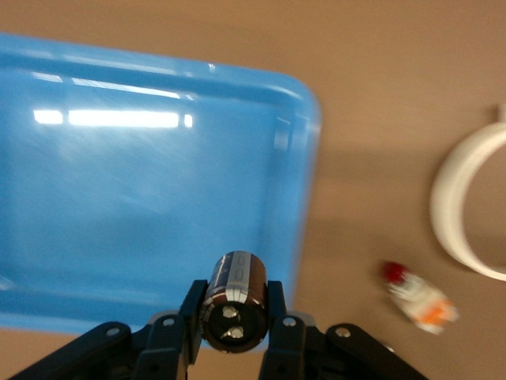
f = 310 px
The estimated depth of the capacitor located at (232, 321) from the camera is 0.13 m.
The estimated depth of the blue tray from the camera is 0.30 m.
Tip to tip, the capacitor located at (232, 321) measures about 0.05 m.
